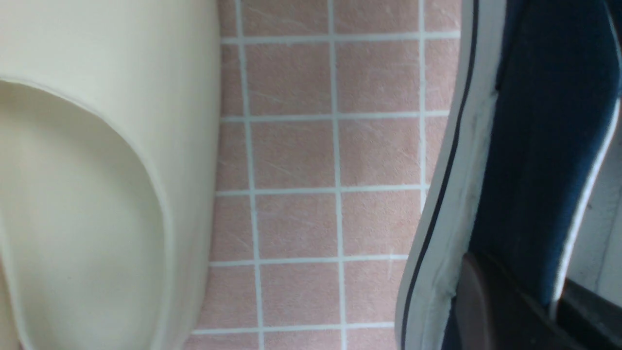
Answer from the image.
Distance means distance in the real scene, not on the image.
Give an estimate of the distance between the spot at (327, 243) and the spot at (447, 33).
Roughly 13.4 cm
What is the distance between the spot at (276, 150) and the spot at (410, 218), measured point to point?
Roughly 8.6 cm
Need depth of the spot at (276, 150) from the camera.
Roughly 24.8 cm
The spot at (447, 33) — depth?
Roughly 24.1 cm
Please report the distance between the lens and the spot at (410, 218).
Roughly 25.4 cm
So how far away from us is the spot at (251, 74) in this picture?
Roughly 24.2 cm
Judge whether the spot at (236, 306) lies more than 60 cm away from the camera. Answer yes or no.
No
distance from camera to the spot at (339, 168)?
Roughly 25.0 cm
